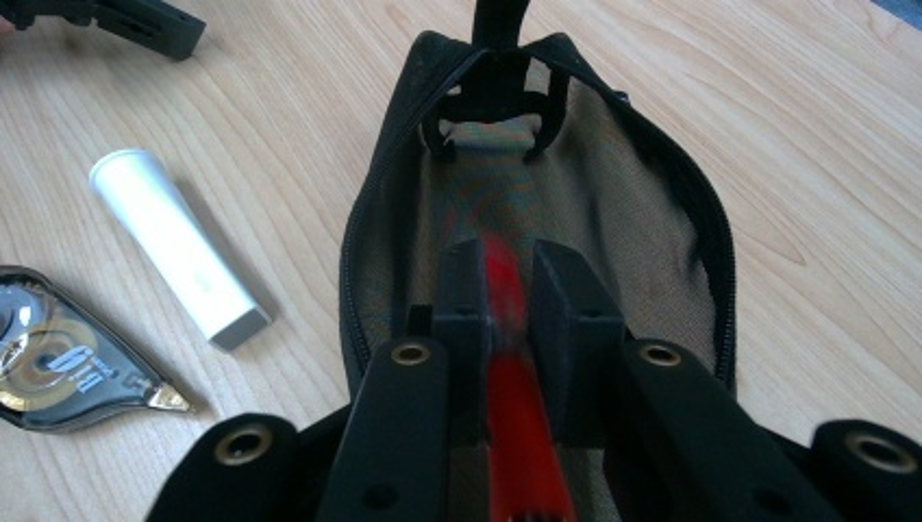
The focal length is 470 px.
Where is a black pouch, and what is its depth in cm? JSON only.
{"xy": [520, 157], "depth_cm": 21.7}
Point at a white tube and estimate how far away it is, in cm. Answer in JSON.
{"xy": [129, 179], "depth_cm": 17.7}
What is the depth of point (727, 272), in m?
0.10
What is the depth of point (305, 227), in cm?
19.9
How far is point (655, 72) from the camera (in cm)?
25.0
